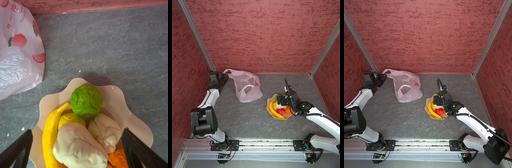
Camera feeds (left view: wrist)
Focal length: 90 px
Q1. What lateral correction lines the TCP up with the peach dish at (117, 100)? Answer in centimeters.
A1. 9.7 cm to the right.

Q2. Compute the depth of the peach dish at (117, 100) in camera coordinates. Answer in centimeters.
A2. About 21.6 cm.

